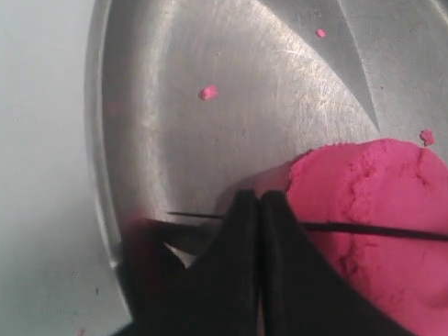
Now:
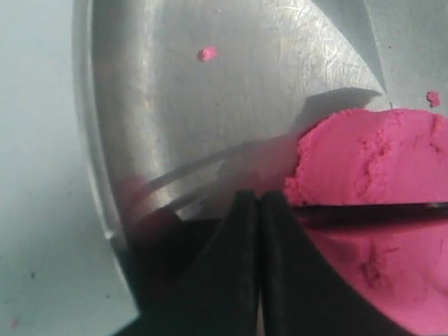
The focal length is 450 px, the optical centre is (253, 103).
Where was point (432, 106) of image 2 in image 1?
[426, 144]
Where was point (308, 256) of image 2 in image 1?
on the gripper
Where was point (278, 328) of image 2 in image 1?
on the gripper
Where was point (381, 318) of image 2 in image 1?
on the gripper
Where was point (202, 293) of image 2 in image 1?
on the gripper
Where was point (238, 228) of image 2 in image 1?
on the gripper
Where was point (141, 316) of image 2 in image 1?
on the gripper
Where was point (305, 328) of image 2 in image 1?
on the gripper
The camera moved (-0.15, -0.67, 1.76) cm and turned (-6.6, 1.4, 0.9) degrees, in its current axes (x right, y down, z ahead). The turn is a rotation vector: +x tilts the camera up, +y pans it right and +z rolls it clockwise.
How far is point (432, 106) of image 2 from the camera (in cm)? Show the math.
In image 1: (426, 144)
Lens distortion: small
Corrected for the turn = (426, 144) rotated by (6.6, -1.4, -0.9) degrees = (413, 89)
Disparity in x = 413 - 432 = -19 px
Pixels from centre = 413 - 253 = 160 px
Depth = (focal length * move right - pixels from centre * move ahead) / disparity = (450 * (-0.15) - 160 * 1.76) / (-19) = (-67.5 - 281.6) / (-19) = -349.1 / (-19) = 18.4 cm
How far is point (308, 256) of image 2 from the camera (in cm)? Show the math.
In image 1: it moves with the camera, so can't triangulate
Depth by eye ≈ 8.4 cm
